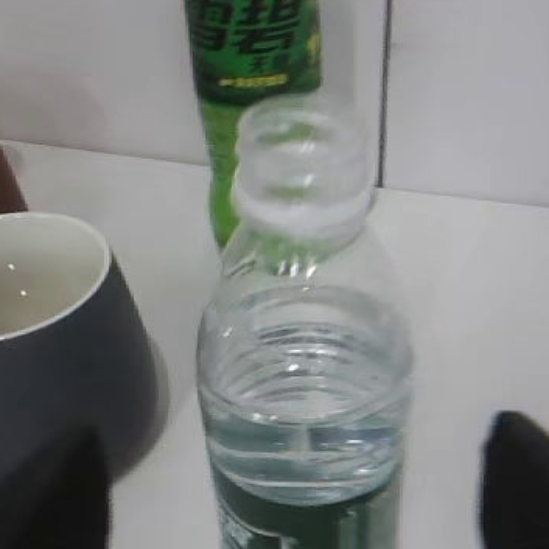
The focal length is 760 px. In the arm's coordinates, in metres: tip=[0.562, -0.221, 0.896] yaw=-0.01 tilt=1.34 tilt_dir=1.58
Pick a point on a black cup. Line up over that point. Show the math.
Black cup: pixel (17, 338)
Going straight down, the gripper lands: below the picture
Gap right in the picture ≈ -0.084 m
Gap up in the picture ≈ 0.096 m
Picture right, in the arm's axes = (cos(yaw), sin(yaw)) = (cos(-0.01), sin(-0.01)) = (1.000, -0.010)
Picture up, in the arm's axes = (-sin(yaw), cos(yaw)) = (0.010, 1.000)
Move = gap right · picture right + gap up · picture up = -0.084 · (1.000, -0.010) + 0.096 · (0.010, 1.000) = (-0.083, 0.097) m
Goal = tip + move = (0.562, -0.221) + (-0.083, 0.097) = (0.479, -0.124) m
Distance to move = √((-0.083)² + 0.097²) = 0.128 m
Lined up already (within 0.02 m)? 0.128 ≥ 0.02, so no
